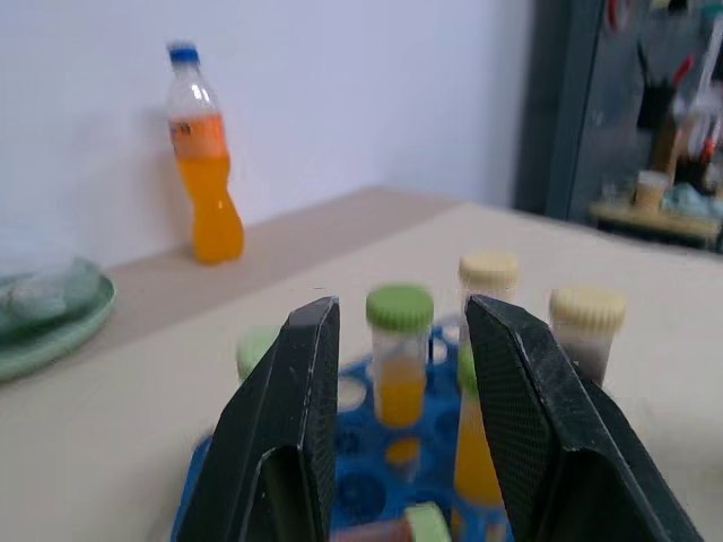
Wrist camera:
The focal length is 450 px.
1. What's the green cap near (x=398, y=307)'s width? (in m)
Side to side, the width of the green cap near (x=398, y=307) is about 0.032 metres.
